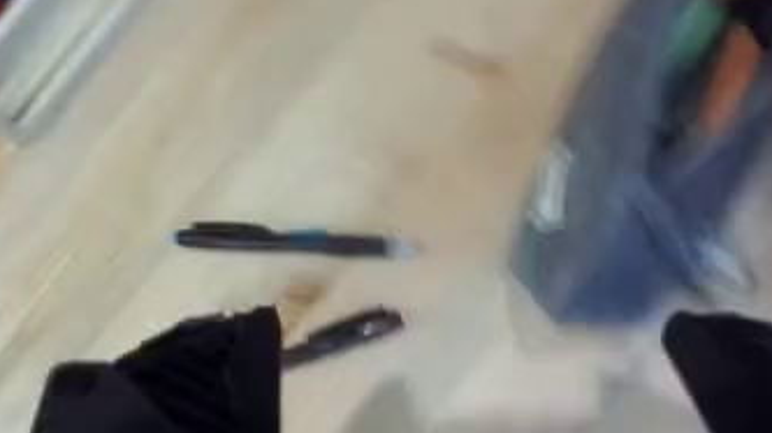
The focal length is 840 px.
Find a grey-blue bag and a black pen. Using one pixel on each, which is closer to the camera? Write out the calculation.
Grey-blue bag: pixel (631, 195), depth ≈ 36.5 cm
Black pen: pixel (209, 235), depth ≈ 50.3 cm
Compare the depths: 36.5 < 50.3
Closer to the camera: grey-blue bag
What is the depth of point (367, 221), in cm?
48.8
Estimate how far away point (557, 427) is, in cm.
43.7
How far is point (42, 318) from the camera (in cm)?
52.6
